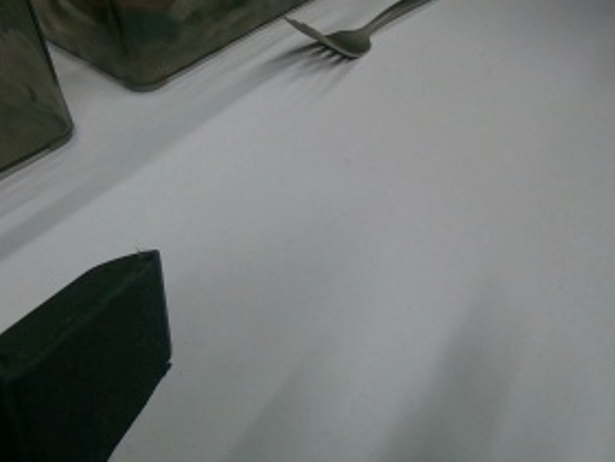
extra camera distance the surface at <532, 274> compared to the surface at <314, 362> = 0.026 meters
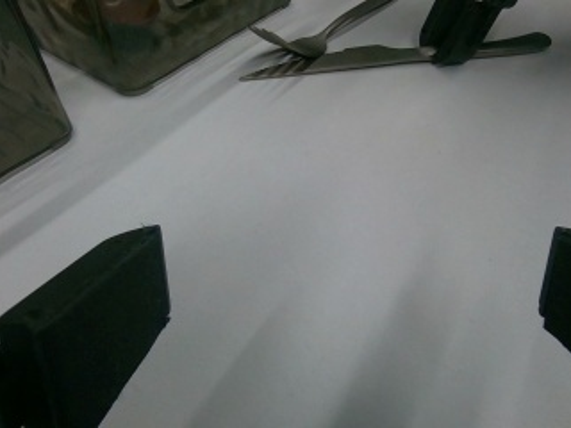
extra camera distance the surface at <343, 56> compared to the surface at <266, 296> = 0.097 meters
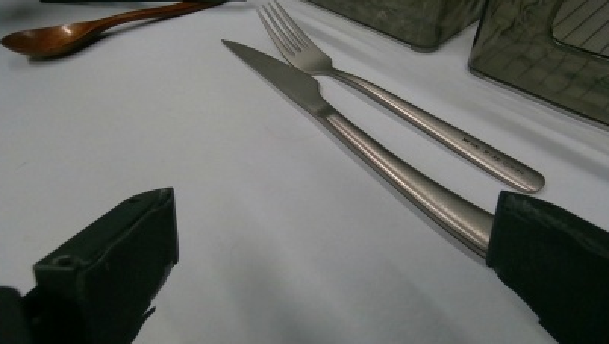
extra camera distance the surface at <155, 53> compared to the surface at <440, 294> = 0.129 meters
